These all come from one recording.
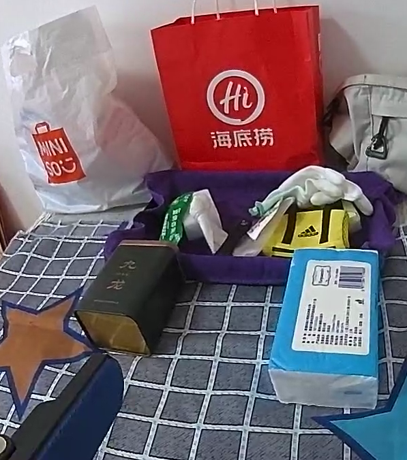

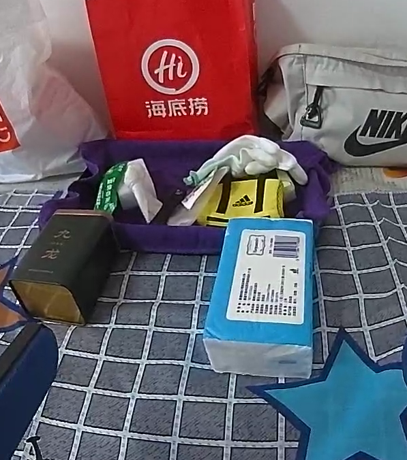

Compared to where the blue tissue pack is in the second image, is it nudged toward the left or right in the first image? Right
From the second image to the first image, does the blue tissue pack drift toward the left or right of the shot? Right
